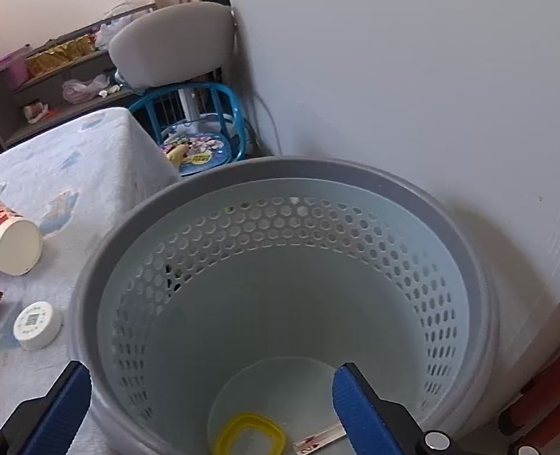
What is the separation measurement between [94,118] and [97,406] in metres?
0.576

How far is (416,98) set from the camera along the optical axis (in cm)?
33.6

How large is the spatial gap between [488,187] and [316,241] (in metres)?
0.169

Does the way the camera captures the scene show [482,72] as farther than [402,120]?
No

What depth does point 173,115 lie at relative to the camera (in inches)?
47.49

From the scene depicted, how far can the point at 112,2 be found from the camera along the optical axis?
4.860 feet

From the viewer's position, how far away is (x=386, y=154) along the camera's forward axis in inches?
17.32

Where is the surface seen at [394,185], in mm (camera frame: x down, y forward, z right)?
(-34, 267, 89)

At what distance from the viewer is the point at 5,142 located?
1120 mm

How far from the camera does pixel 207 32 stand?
34.84 inches

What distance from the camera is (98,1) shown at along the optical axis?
145.3 centimetres

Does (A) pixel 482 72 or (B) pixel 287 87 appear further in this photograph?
(B) pixel 287 87

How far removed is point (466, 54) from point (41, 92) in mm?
1718

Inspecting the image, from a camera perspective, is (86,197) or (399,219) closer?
(399,219)

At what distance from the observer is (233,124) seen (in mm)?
1179

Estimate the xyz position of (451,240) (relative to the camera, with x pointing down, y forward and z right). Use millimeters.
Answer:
(6, 225, 117)

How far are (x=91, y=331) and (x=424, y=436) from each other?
18.1 centimetres

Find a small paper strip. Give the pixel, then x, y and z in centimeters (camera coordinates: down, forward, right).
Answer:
(320, 439), at (22.7, 34.2, 5.4)

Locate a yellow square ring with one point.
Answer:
[249, 442]
